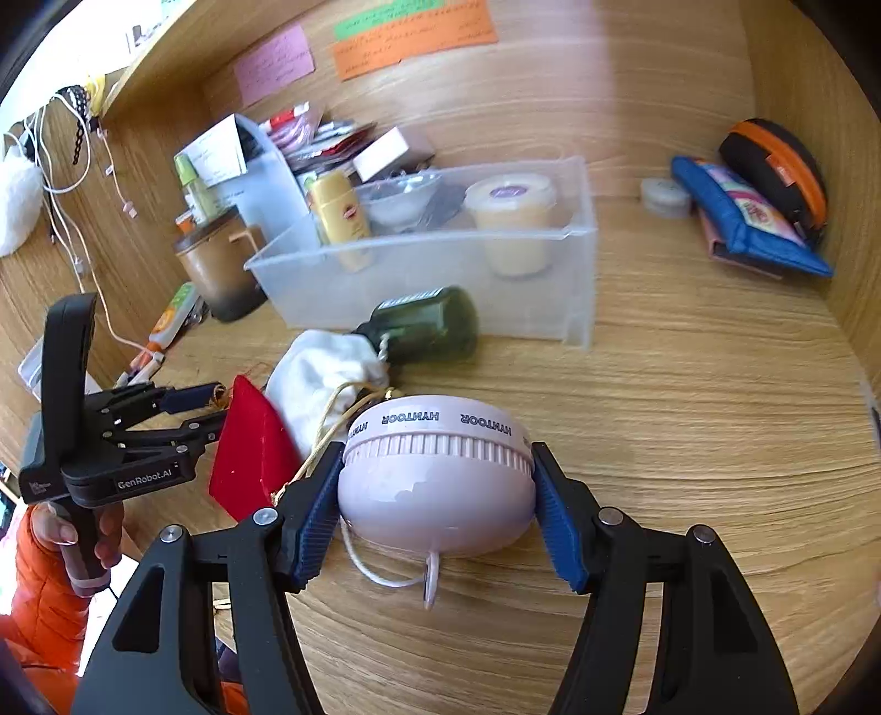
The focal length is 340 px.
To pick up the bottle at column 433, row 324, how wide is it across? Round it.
4 centimetres
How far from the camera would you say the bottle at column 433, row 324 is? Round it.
17 centimetres
